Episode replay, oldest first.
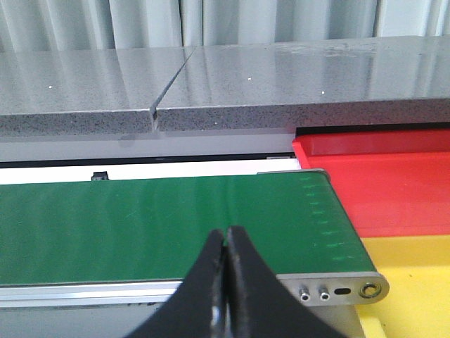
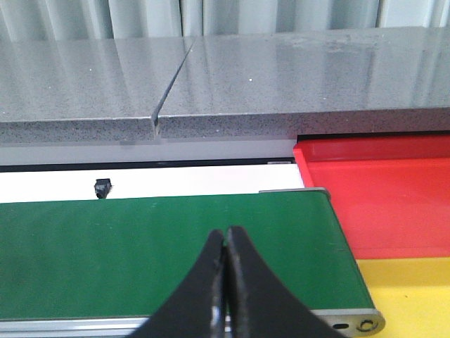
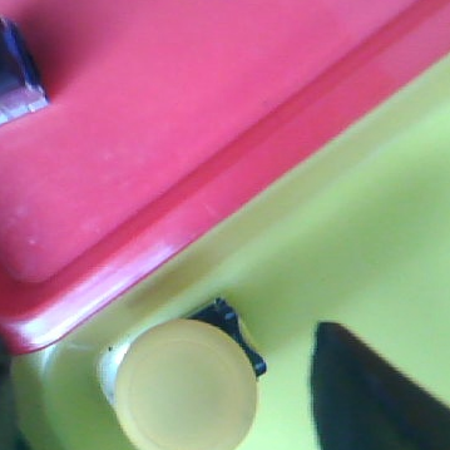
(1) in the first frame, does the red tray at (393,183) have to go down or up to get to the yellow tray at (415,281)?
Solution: down
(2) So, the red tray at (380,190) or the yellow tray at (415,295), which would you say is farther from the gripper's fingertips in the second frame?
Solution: red tray
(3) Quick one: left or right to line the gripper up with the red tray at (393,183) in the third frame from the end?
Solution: right
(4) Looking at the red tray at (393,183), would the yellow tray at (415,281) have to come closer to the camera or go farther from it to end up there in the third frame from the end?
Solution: farther
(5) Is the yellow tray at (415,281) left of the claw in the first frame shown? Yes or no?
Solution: No.
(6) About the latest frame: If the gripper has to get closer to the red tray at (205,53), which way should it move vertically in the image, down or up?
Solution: up
